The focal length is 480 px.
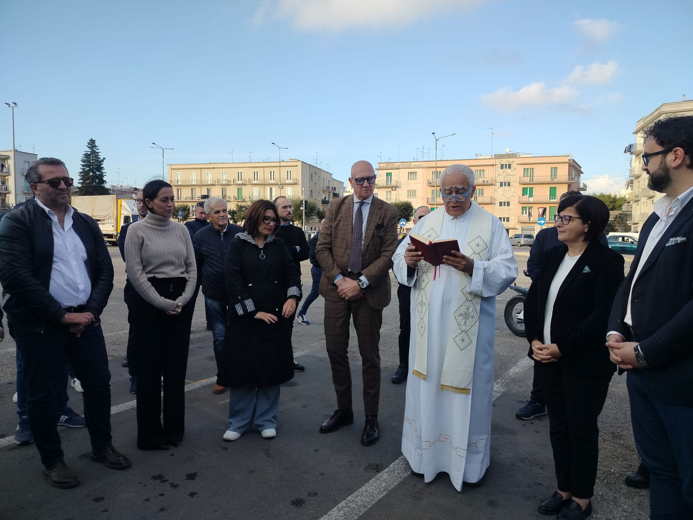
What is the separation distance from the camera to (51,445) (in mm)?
3158

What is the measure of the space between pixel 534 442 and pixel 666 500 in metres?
1.73

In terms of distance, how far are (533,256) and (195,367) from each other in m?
4.31

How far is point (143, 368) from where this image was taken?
3725 millimetres

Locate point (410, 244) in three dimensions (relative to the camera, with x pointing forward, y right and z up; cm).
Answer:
(339, 45, 11)

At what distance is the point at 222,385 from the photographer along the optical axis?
13.1ft

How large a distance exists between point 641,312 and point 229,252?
2.95 meters

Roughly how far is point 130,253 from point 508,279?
9.13 ft

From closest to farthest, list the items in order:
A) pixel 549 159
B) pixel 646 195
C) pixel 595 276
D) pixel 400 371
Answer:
1. pixel 595 276
2. pixel 400 371
3. pixel 646 195
4. pixel 549 159

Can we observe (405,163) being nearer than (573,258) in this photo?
No

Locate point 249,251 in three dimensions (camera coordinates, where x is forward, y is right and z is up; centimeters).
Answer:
(402, -82, 7)

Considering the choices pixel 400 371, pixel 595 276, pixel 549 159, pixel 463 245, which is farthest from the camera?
pixel 549 159

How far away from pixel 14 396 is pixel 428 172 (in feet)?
243

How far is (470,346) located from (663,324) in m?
1.23

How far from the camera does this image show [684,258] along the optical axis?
6.79 ft

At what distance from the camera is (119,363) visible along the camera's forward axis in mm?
5914

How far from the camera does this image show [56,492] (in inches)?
120

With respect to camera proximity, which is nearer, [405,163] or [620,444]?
[620,444]

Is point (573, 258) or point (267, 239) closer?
point (573, 258)

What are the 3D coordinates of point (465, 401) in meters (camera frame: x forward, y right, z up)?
(3.19, 0.79, -0.94)

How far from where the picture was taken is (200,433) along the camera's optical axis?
158 inches

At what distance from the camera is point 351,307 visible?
13.3ft

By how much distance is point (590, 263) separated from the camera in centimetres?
285
